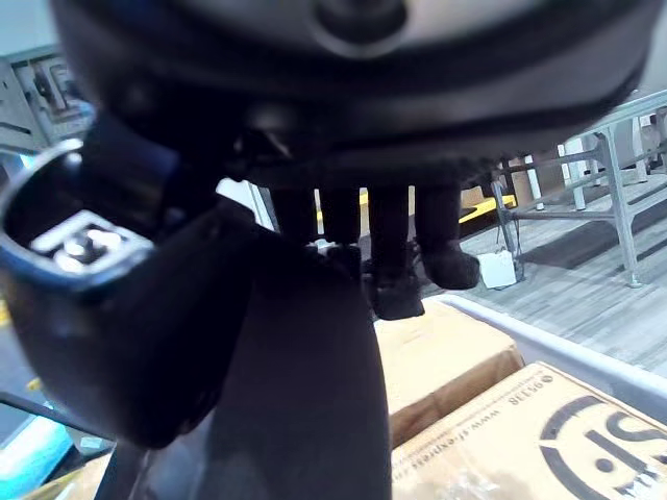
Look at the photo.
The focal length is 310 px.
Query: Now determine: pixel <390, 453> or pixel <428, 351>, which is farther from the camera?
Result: Pixel <428, 351>
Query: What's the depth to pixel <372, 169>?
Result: 6.2 centimetres
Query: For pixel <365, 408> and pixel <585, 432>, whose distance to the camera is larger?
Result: Pixel <585, 432>
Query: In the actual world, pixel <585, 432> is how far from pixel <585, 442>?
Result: 0.7 centimetres
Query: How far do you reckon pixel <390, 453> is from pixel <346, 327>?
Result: 2.8 centimetres
